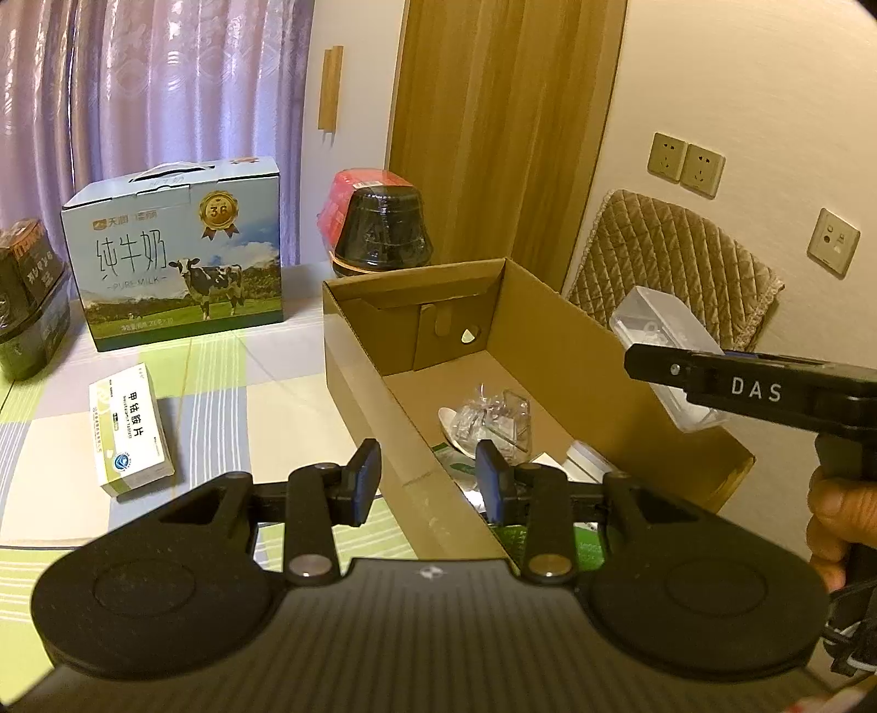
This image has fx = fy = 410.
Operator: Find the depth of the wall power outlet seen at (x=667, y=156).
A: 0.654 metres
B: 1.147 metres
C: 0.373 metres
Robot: A
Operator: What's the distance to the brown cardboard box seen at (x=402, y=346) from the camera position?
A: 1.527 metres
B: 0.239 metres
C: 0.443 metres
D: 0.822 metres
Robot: C
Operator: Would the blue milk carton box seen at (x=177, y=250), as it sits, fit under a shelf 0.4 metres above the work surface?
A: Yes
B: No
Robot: A
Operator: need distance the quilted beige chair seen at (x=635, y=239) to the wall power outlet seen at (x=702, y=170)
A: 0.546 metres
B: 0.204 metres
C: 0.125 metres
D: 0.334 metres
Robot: B
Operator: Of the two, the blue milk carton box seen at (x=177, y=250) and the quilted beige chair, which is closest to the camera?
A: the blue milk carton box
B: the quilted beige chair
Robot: A
